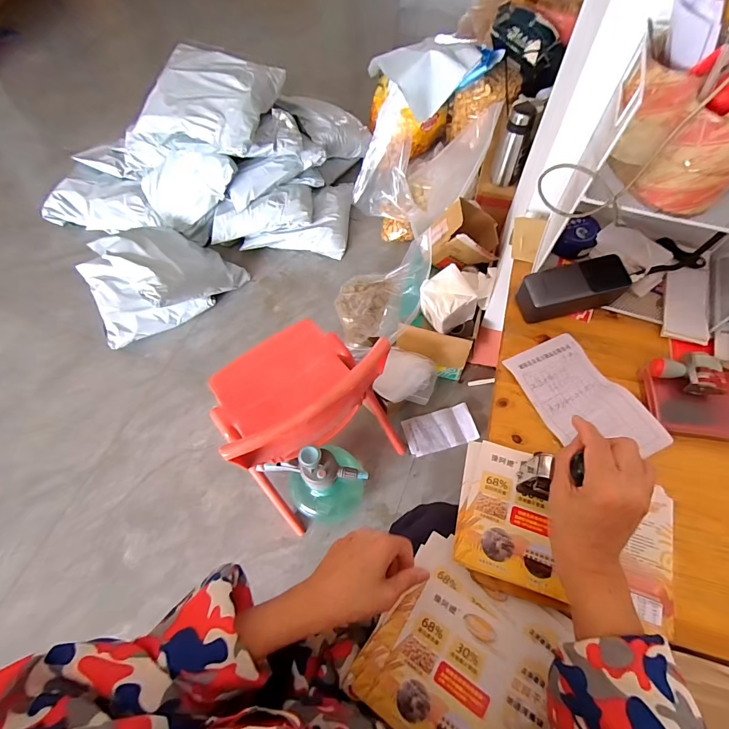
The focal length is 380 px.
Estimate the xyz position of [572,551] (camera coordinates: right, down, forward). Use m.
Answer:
(0.179, 0.163, 0.317)

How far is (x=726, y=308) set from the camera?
0.505 metres

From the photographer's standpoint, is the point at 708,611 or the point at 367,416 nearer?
the point at 708,611

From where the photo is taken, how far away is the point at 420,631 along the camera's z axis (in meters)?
0.387

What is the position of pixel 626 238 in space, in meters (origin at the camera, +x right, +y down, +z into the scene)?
(0.359, -0.171, 0.530)

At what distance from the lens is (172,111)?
103.5 centimetres

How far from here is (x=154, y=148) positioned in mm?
1206

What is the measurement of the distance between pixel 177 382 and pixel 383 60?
3.812 ft

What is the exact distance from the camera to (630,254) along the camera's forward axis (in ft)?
1.743

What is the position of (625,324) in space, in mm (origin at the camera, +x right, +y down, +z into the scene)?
(357, -52, 522)

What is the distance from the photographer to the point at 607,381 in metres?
0.479

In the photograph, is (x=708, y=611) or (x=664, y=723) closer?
(x=664, y=723)

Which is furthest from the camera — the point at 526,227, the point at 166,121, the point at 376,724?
the point at 166,121

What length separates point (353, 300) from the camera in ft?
3.434

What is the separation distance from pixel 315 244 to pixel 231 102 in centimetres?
41.4

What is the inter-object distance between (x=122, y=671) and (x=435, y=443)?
781 millimetres

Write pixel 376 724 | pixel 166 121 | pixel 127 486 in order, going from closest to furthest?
pixel 376 724 < pixel 127 486 < pixel 166 121

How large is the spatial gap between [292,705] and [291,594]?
0.117m

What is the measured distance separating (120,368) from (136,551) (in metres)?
0.498

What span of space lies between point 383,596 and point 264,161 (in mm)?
1178

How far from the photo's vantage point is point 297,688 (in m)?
0.363

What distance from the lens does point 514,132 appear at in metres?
0.934
